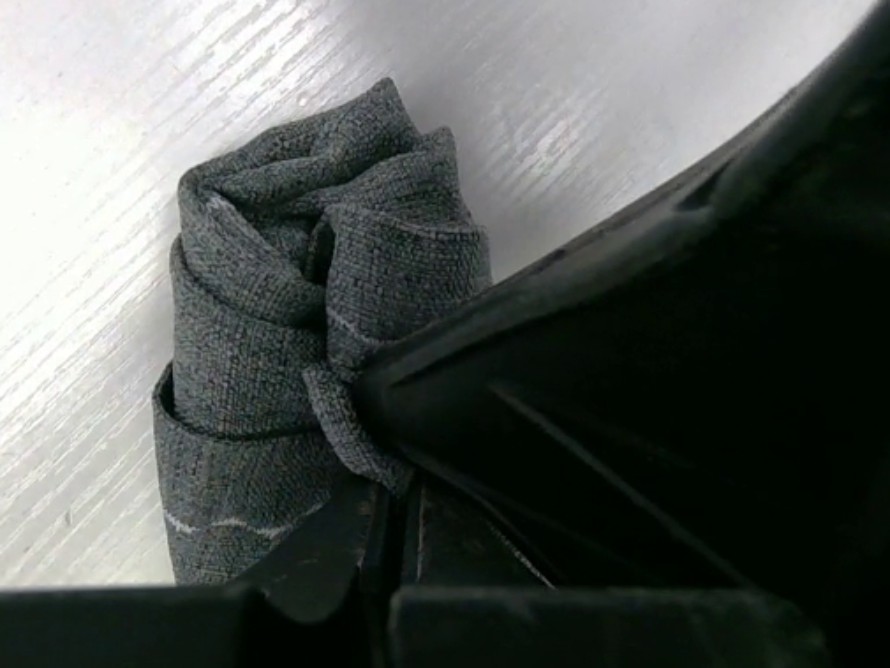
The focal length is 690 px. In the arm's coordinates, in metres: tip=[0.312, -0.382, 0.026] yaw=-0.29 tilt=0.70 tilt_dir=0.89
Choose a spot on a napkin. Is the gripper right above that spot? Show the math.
Napkin: pixel (307, 356)
Going straight down, the gripper lands at: (394, 442)
Error right in the picture ≈ -0.022 m
Error up in the picture ≈ 0.026 m
Picture right, in the arm's axes = (cos(yaw), sin(yaw)) = (cos(-0.29), sin(-0.29)) = (0.958, -0.286)
Picture up, in the arm's axes = (-sin(yaw), cos(yaw)) = (0.286, 0.958)
Move = error right * picture right + error up * picture up = -0.022 * (0.958, -0.286) + 0.026 * (0.286, 0.958) = (-0.014, 0.031) m
New position = tip + move = (0.312, -0.382) + (-0.014, 0.031) = (0.298, -0.351) m
Distance to move = sqrt((-0.014)^2 + 0.031^2) = 0.034 m
Lined up (within 0.02 m)? 0.034 >= 0.02, so no
